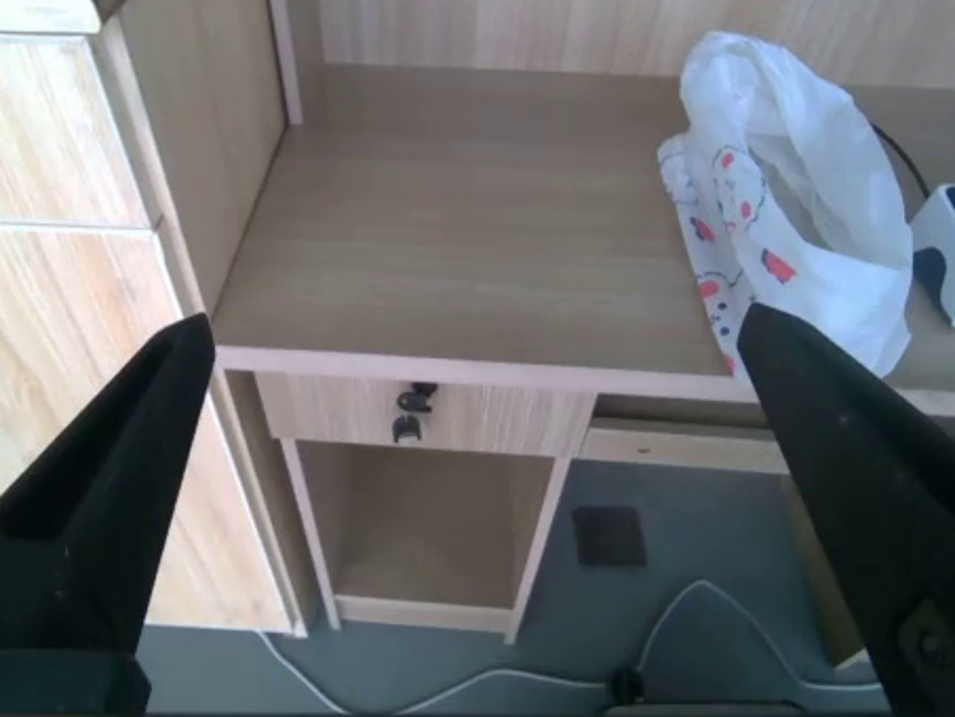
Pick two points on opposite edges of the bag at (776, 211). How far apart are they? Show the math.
Actual span ≈ 15.7 cm
Edges: (685, 242), (895, 172)
Span in the image = √((895 - 685)² + (242 - 172)²) = 221 px
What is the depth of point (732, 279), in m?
0.48
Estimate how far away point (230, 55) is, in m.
0.51
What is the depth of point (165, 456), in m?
0.11
